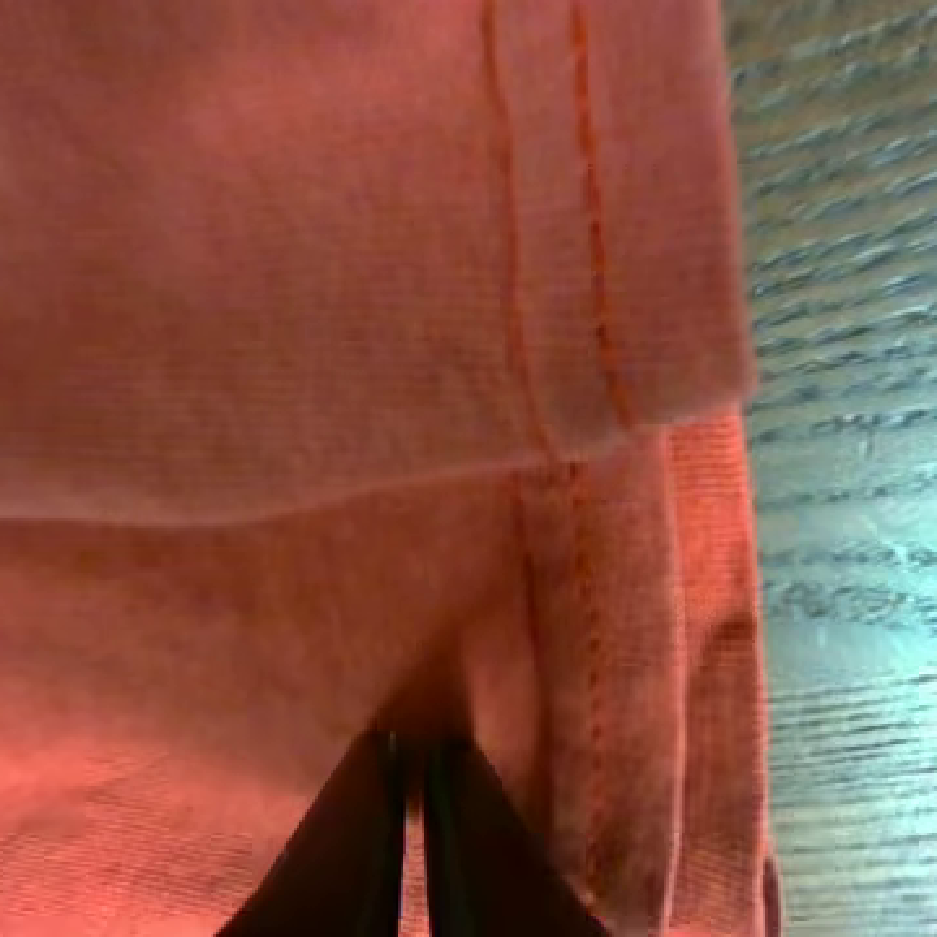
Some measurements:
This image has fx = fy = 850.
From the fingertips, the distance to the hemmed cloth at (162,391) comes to 5 cm.
